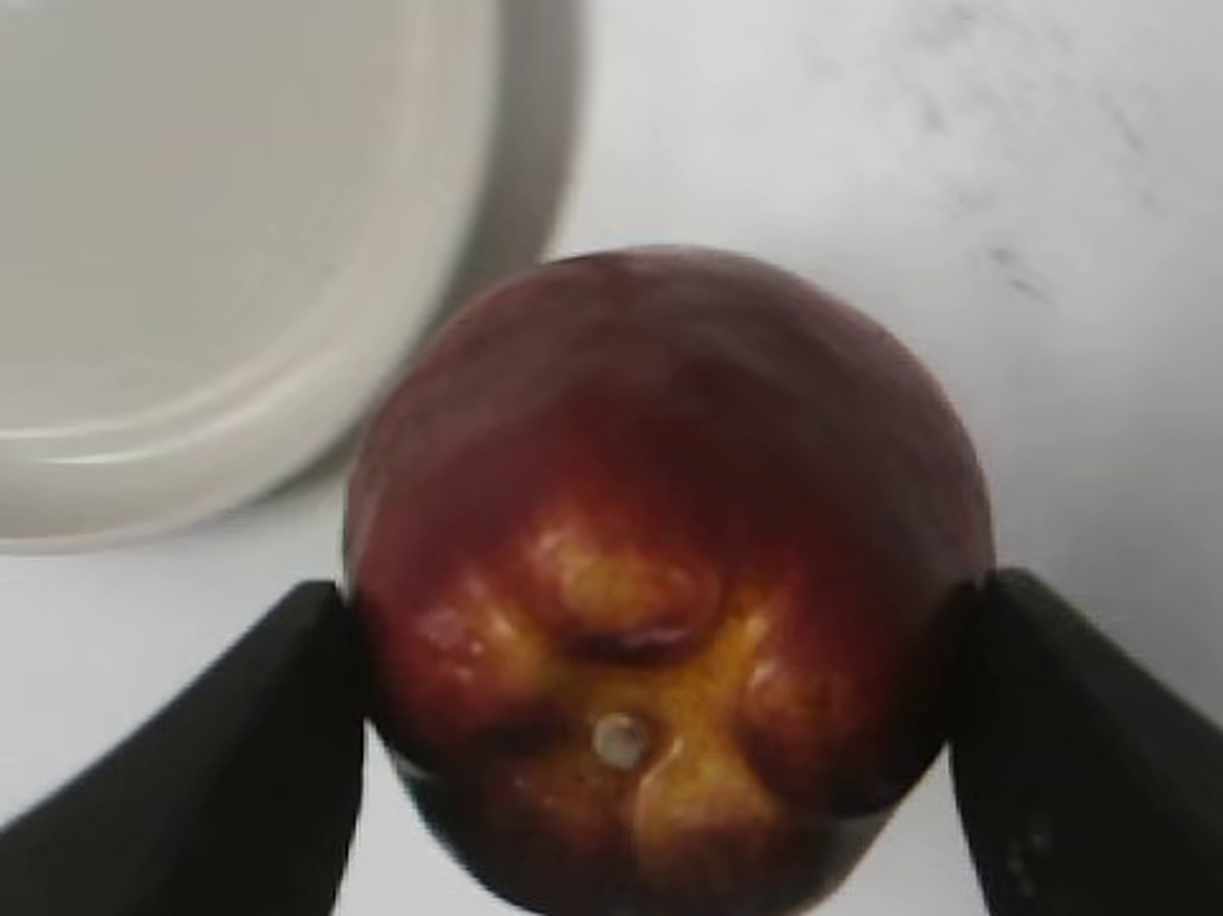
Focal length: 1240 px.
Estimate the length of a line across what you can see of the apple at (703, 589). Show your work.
Actual size ~ 5.6 cm
Opposite edges: (347, 567), (966, 606)
Size in pixels = sqrt((966 - 347)**2 + (606 - 567)**2) = 620 px
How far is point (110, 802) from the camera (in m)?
0.082
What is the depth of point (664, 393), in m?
0.106
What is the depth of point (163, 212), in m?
0.243
